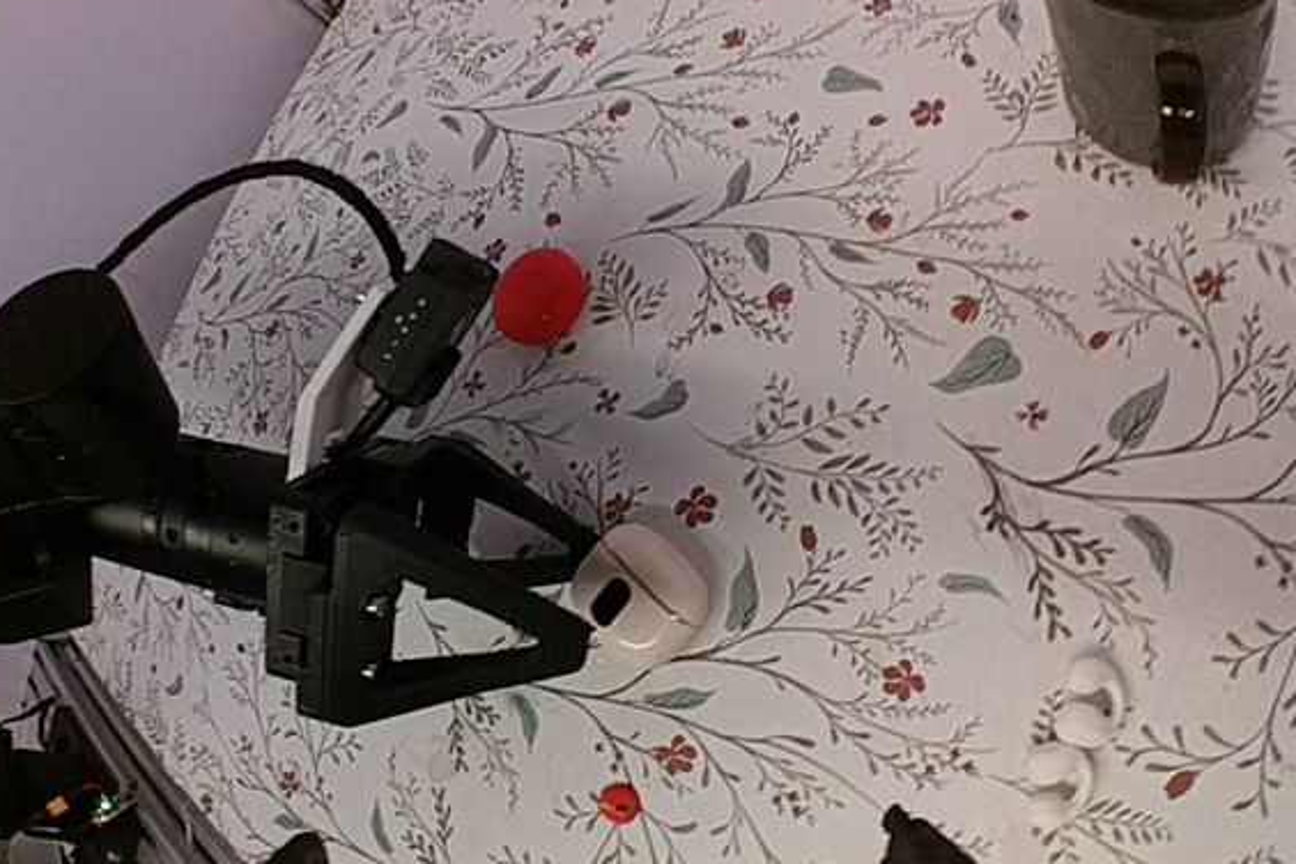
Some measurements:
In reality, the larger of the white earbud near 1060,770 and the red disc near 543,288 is the red disc.
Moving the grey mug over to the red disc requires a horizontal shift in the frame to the left.
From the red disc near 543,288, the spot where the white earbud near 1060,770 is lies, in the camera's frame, 6.5 inches right, 6.9 inches down and 6.4 inches back.
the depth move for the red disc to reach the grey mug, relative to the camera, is closer
